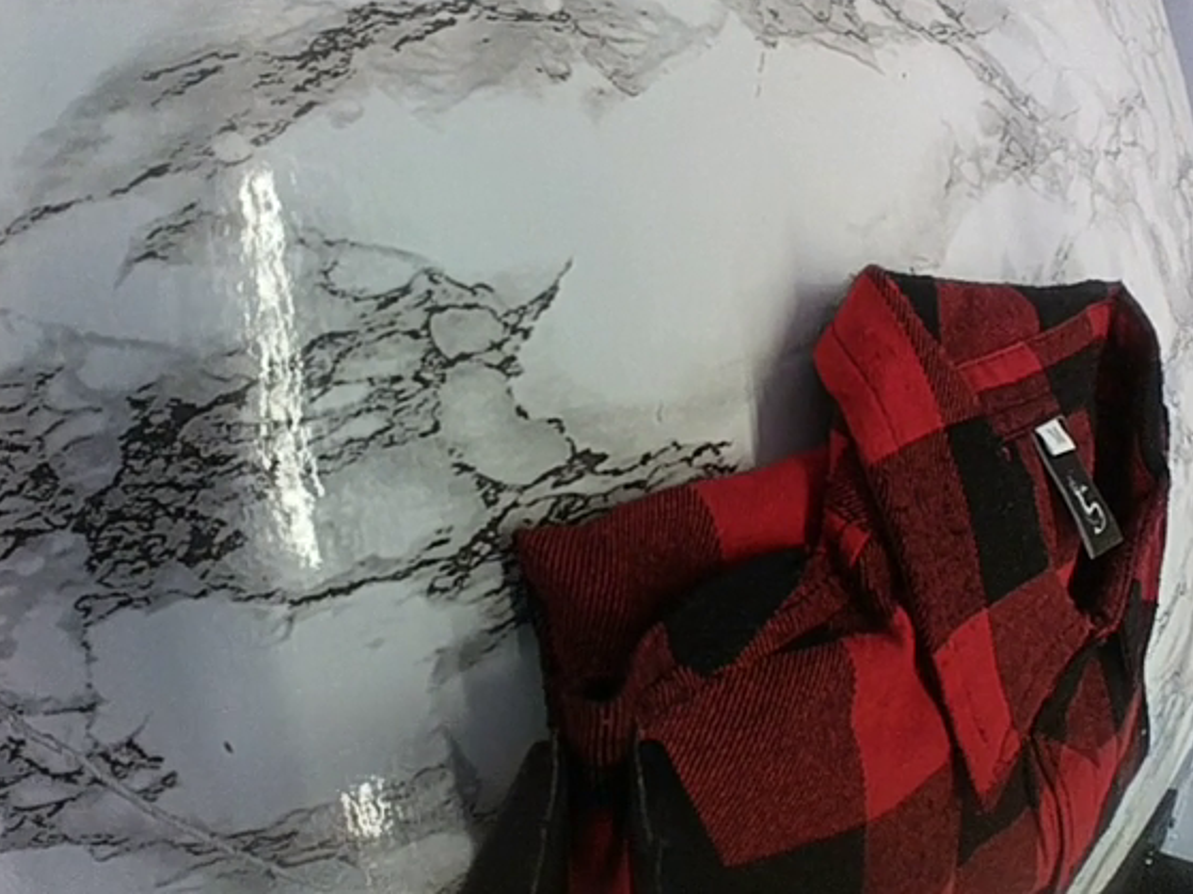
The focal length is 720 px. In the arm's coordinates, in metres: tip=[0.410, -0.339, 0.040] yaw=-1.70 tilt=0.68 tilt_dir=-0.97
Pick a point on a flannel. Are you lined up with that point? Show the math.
Flannel: at (846, 668)
Spot straight below the gripper: (595, 767)
Error right in the image ≈ 0.044 m
Error up in the image ≈ 0.007 m
Image right, in the arm's axes = (cos(yaw), sin(yaw)) = (cos(-1.70), sin(-1.70)) = (-0.129, -0.992)
Image up, in the arm's axes = (-sin(yaw), cos(yaw)) = (0.992, -0.129)
Move = error right * image right + error up * image up = 0.044 * (-0.129, -0.992) + 0.007 * (0.992, -0.129) = (0.001, -0.045) m
Goal = tip + move = (0.410, -0.339) + (0.001, -0.045) = (0.411, -0.384) m
Distance to move = sqrt(0.001^2 + (-0.045)^2) = 0.045 m
Lined up (within 0.02 m)? 0.045 >= 0.02, so no
